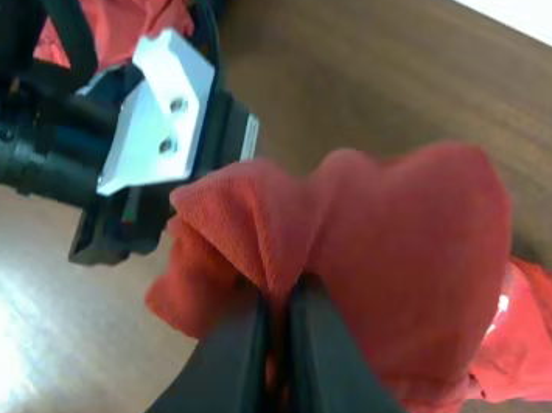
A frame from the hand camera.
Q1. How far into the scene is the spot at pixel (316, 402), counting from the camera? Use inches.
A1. ~2.4 inches

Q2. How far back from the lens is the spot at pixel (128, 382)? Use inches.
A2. ~21.3 inches

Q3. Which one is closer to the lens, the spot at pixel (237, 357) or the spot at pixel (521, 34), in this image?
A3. The spot at pixel (237, 357)

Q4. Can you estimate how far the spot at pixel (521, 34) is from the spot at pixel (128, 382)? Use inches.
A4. ~23.0 inches

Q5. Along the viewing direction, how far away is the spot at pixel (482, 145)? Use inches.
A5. ~21.3 inches

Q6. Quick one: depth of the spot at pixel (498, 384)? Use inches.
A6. ~15.0 inches

